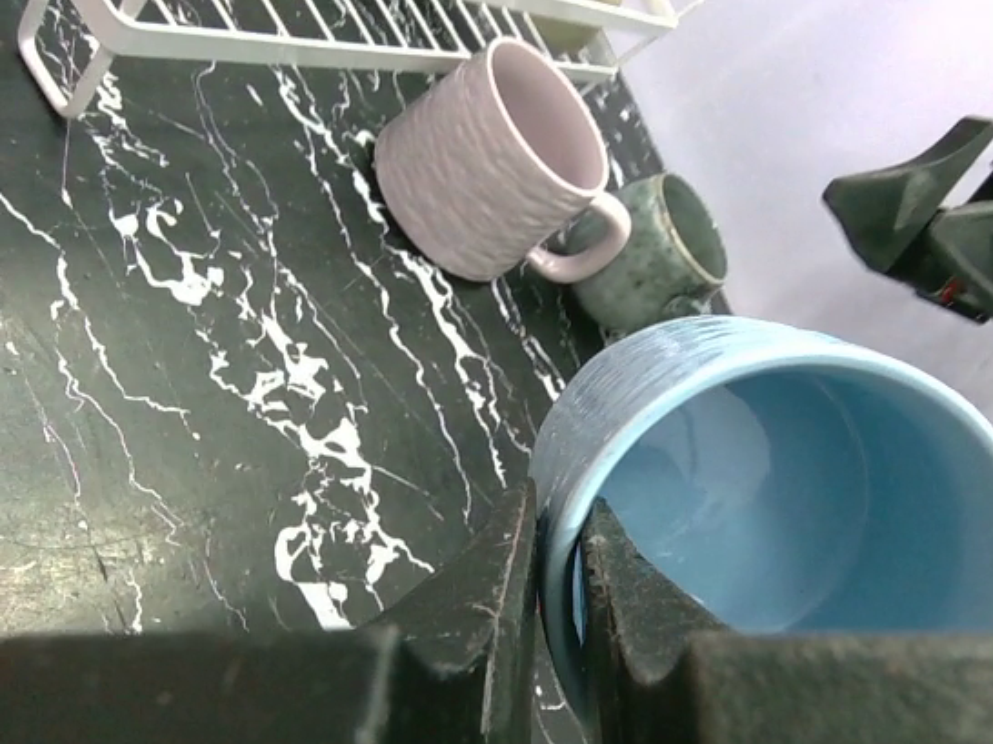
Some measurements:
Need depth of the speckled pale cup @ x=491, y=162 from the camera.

roughly 33.6cm

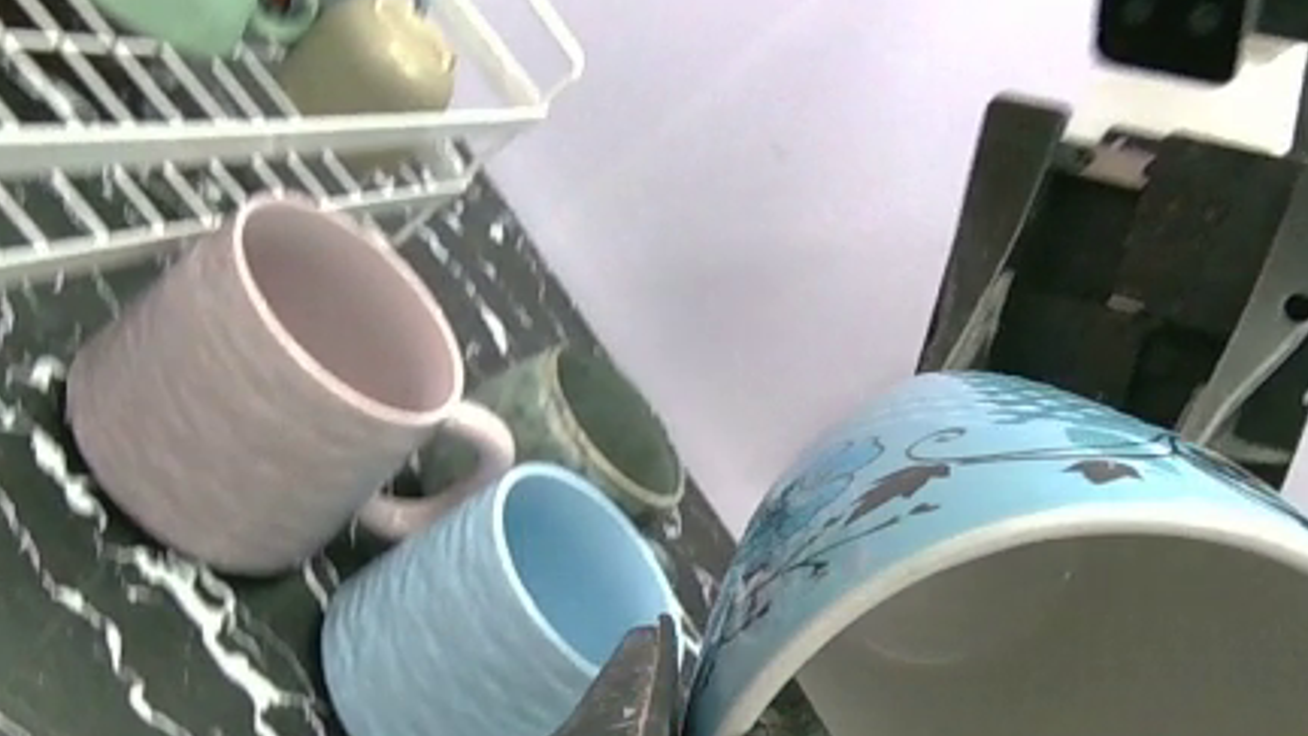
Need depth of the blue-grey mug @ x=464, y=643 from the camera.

roughly 37.1cm

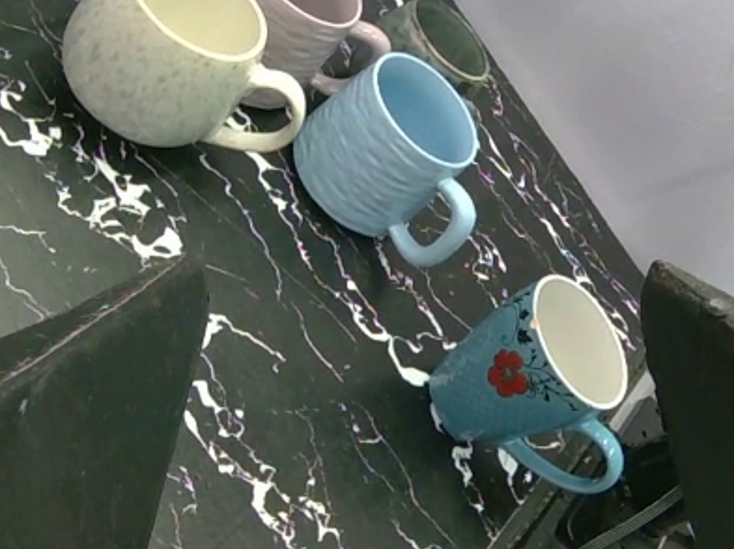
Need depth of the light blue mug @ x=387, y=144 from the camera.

roughly 44.7cm

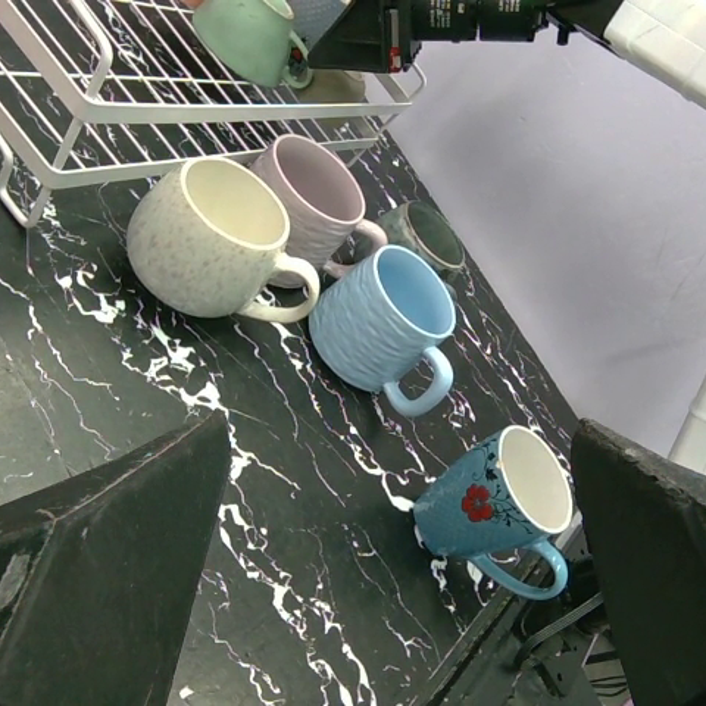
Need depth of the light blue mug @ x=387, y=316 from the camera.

roughly 43.9cm

